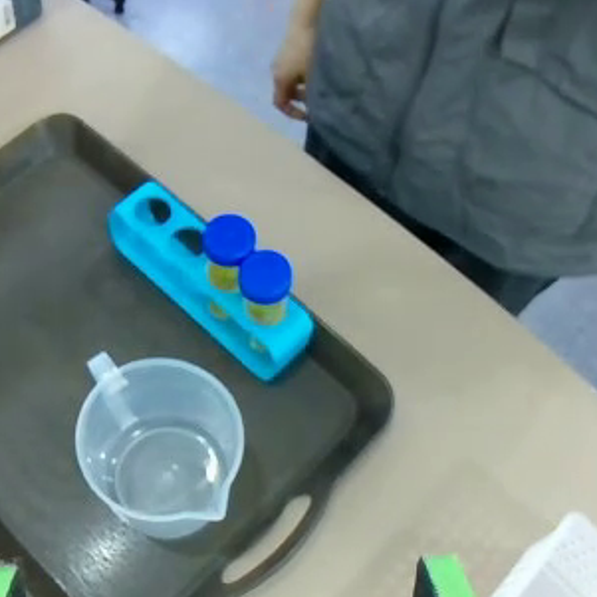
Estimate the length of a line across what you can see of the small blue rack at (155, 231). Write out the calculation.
Physical size ≈ 17.3 cm
Opposite edges: (124, 200), (296, 356)
Apparent size = √((296 - 124)² + (356 - 200)²) = 232 px
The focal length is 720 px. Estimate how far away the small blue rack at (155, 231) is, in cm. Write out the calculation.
Depth = focal length × physical size / apparent size = 720 × 17.3 / 232 = 53.7 cm
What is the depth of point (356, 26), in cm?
56.6
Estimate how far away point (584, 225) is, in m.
0.573
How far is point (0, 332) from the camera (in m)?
0.548
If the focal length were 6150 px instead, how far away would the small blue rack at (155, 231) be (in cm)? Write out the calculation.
Depth = focal length × physical size / apparent size = 6150 × 17.3 / 232 = 458.6 cm
